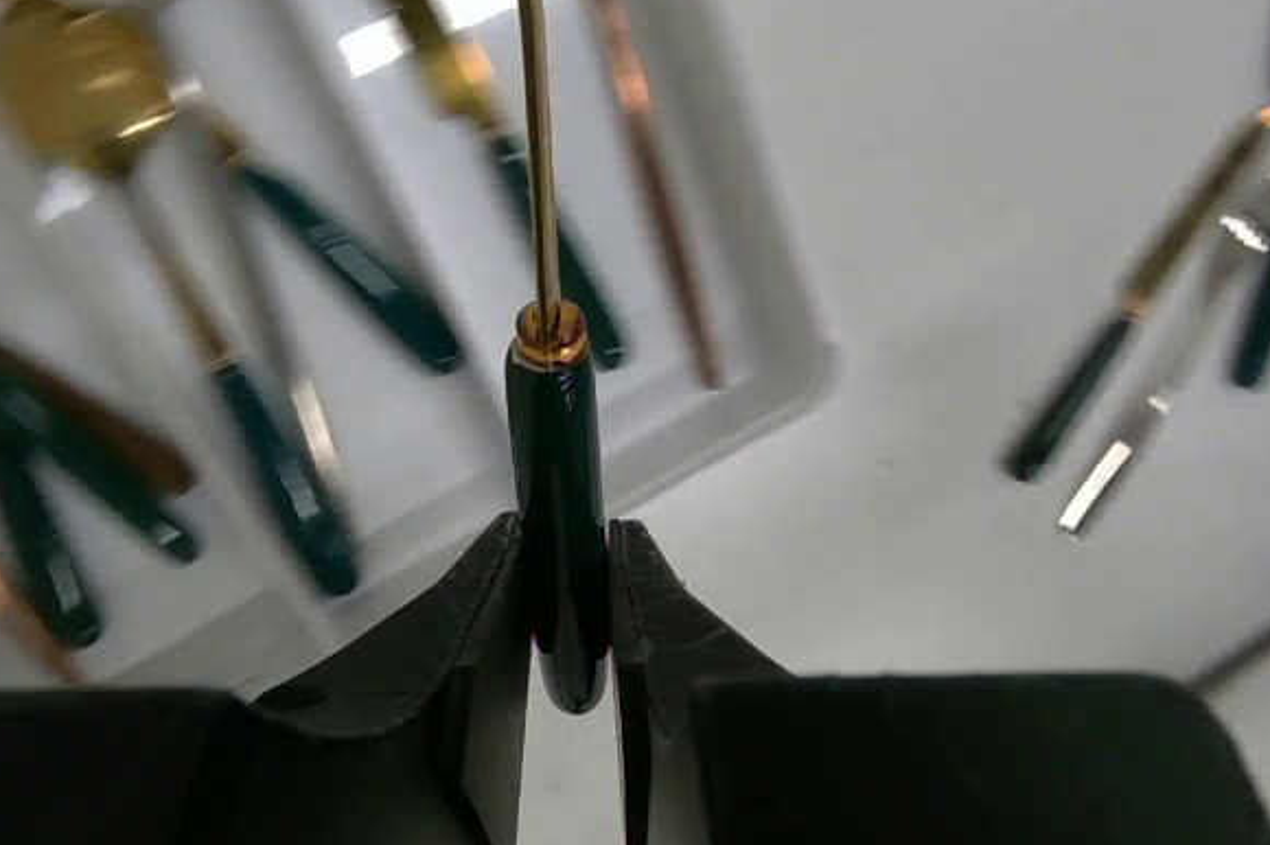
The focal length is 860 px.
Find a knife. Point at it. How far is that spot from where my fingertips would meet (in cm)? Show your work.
Where the fingertips would meet: at (568, 534), depth: about 14.9 cm
Knife: at (1244, 237), depth: about 38.1 cm
Ahead = object depth - fingertip depth = 38.1 - 14.9 = 23.2 cm
Right of the fingertips: about 29.5 cm
Down from the fingertips: about -10.8 cm
Straight-line distance = sqrt(ahead^2 + right^2 + down^2) = sqrt(23.2^2 + 29.5^2 + (-10.8)^2) = 39.1 cm
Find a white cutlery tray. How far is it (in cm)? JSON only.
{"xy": [285, 47], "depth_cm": 23.6}
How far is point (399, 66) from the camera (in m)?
0.247
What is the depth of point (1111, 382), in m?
0.379
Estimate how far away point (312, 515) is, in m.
0.264
